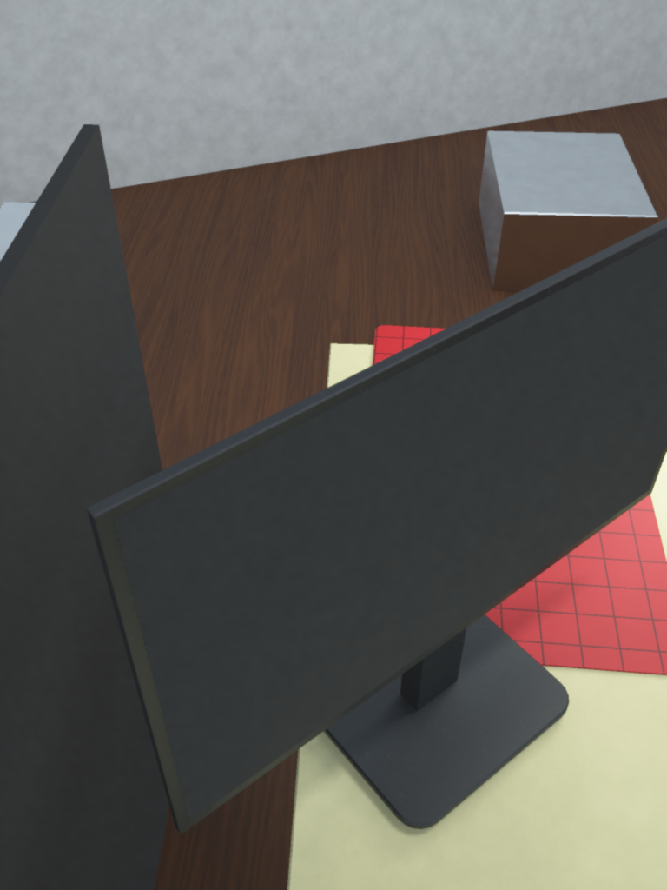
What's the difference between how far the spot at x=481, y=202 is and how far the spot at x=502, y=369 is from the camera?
about 279.2 cm
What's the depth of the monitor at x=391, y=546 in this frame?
about 61.9 cm
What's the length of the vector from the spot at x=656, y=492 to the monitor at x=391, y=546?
about 60.1 cm
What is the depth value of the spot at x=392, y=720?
about 85.3 cm
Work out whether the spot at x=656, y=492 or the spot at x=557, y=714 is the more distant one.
the spot at x=656, y=492
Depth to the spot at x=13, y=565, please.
about 88.4 cm
